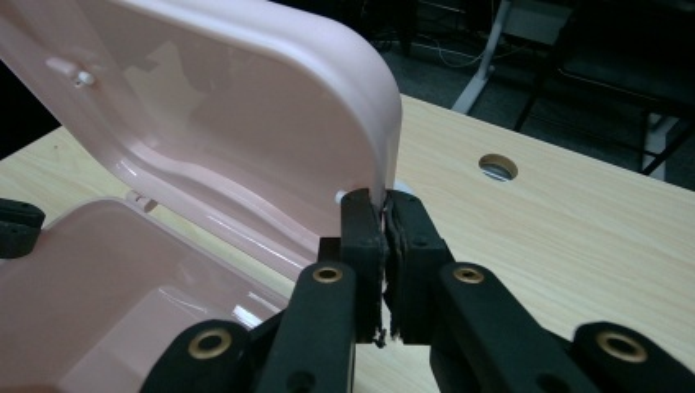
### What distance separates the spot at [212, 200] from the camera? A rough figure will do.
Around 23 cm

### If you measured straight from the spot at [194, 305] to the spot at [212, 200] with a ruler, what would you get? A rough figure will do.
Around 15 cm

### Depth of the spot at [82, 223] from the viewer? A rough figure will do.
Around 25 cm

### Find the distance between the spot at [546, 184] and the camera. A rough figure will do.
Around 45 cm

### Please tell me the depth of the spot at [194, 305] as seen from the camera. A rough figure will do.
Around 33 cm

### Guess how far the spot at [417, 110] is from the lens. A rough figure will do.
Around 54 cm

